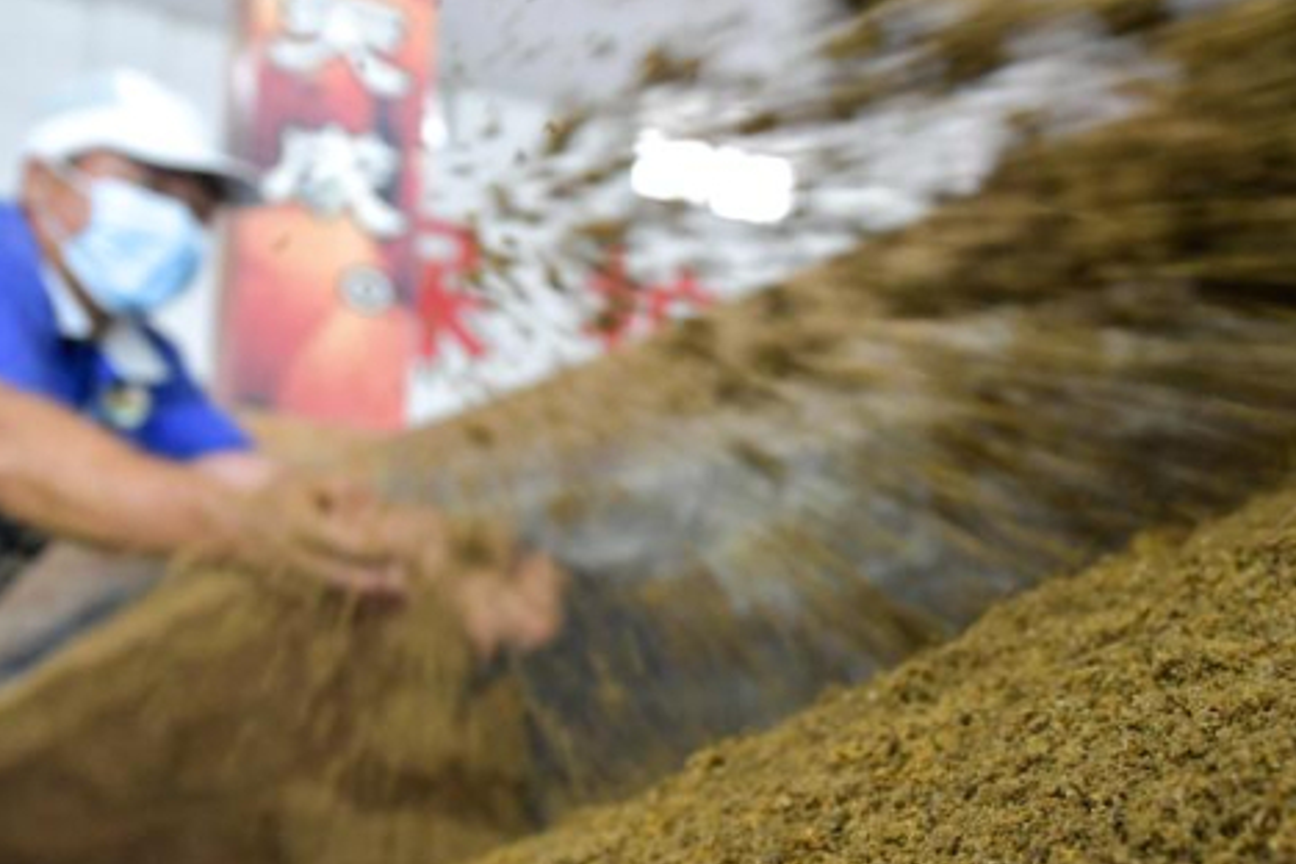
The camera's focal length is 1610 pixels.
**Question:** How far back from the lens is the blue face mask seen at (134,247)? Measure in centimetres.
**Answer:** About 180.9 cm.

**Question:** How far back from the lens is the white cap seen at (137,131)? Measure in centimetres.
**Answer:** About 185.2 cm.

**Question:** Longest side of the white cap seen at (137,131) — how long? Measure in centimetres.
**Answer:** About 25.0 cm.

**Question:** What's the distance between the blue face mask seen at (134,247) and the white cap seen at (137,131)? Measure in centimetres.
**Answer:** Somewhere around 15.1 cm.

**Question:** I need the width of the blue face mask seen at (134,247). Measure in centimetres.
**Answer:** It measures about 17.0 cm.

